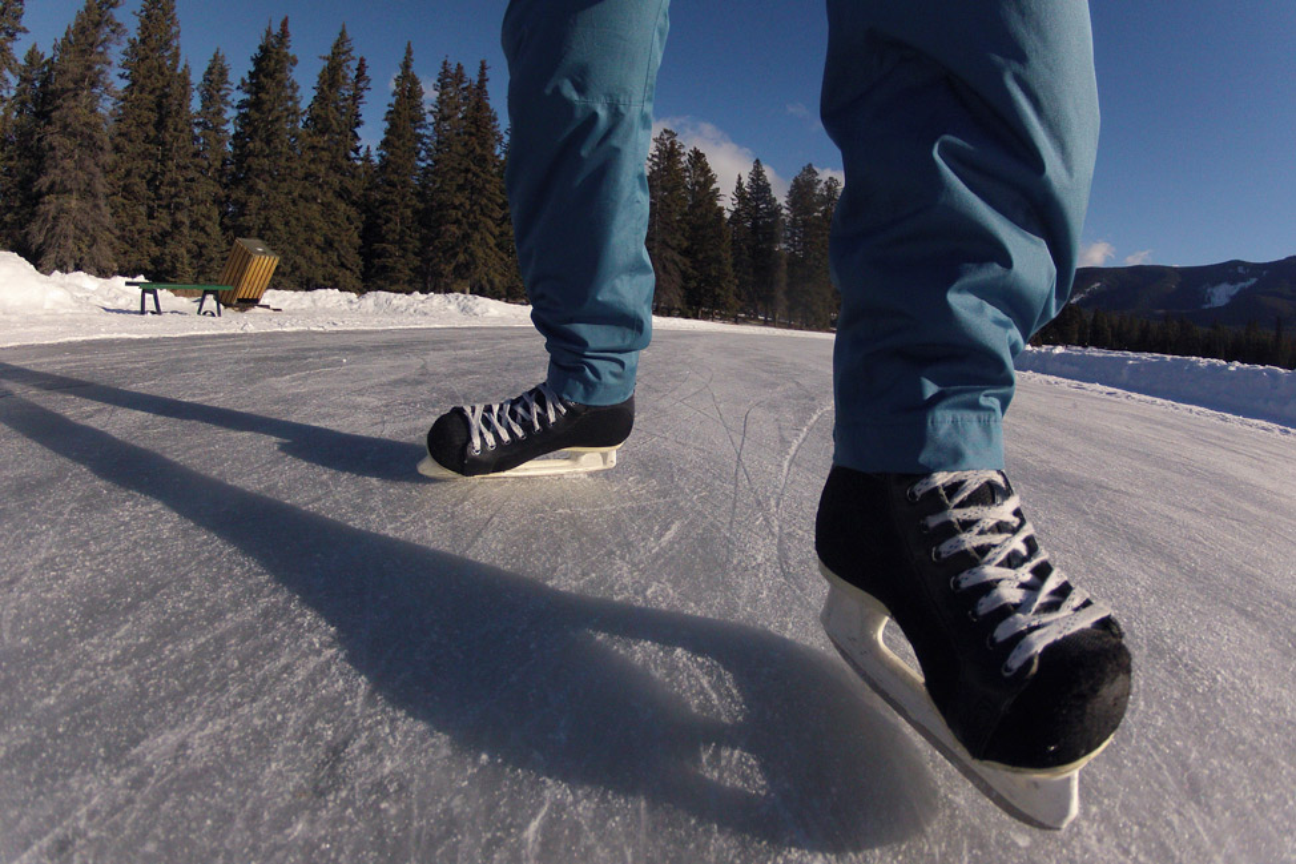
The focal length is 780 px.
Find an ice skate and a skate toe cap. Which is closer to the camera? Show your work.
Ice skate: at (973, 633), depth ≈ 47.7 cm
Skate toe cap: at (1066, 703), depth ≈ 42.8 cm
Compare the depths: 42.8 < 47.7
Closer to the camera: skate toe cap
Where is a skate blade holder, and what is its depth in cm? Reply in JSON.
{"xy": [924, 716], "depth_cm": 49.5}
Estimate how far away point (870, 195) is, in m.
0.57
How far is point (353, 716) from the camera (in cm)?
49.1
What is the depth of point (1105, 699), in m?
0.43
